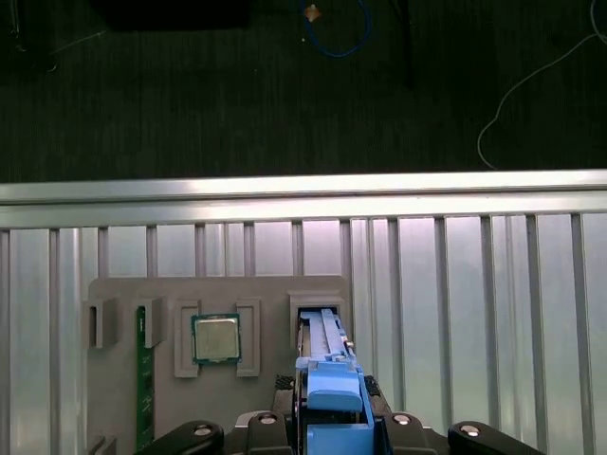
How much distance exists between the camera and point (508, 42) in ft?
3.907

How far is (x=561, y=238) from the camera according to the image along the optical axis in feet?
1.036

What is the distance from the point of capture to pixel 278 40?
3.744 ft

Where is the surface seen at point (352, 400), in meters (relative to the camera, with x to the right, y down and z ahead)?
(0.016, 0.054, 0.120)

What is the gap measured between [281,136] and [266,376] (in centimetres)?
92.9

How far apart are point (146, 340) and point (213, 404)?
2.91 inches

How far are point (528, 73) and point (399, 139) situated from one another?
483mm

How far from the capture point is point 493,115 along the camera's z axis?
117.2cm

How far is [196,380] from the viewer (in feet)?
0.958

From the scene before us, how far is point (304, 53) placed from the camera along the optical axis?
3.754ft

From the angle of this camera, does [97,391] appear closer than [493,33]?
Yes

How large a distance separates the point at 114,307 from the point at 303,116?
95.3 cm

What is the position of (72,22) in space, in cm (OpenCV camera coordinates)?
(-69.6, -63.1, 111.6)

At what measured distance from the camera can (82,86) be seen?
1.110 m

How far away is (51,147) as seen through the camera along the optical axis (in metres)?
1.103

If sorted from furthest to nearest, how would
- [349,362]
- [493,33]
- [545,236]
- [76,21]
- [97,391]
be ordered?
[493,33]
[76,21]
[545,236]
[97,391]
[349,362]

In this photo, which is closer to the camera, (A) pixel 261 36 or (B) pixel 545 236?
(B) pixel 545 236

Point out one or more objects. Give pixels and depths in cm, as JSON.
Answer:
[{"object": "disk", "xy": [328, 371], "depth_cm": 13.8}, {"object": "processor chip", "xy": [216, 337], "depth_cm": 28.3}, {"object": "grey fixture", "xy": [124, 290], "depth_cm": 29.4}, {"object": "green memory stick", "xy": [145, 378], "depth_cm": 27.8}]
